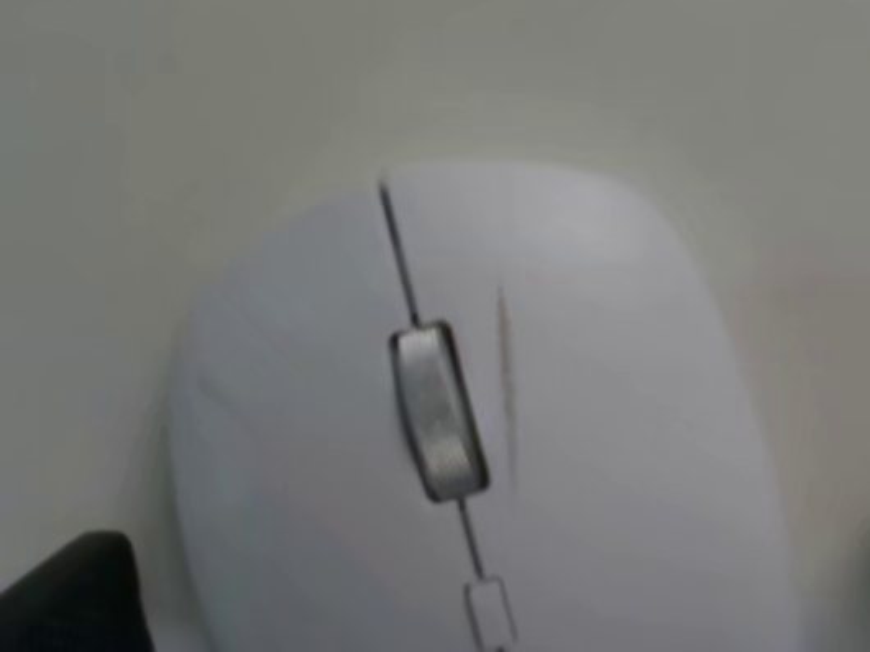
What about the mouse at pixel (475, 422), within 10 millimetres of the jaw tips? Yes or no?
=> no
